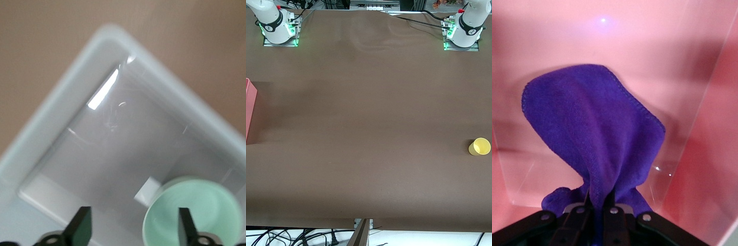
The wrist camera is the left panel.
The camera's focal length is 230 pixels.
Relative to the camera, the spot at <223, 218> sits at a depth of 11.9in.
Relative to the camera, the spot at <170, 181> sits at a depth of 12.0in.
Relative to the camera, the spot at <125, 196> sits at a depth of 12.2in.
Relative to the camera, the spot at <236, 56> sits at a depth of 10.8in.
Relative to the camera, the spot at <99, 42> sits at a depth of 9.6in.
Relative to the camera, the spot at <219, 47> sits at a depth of 10.8in.
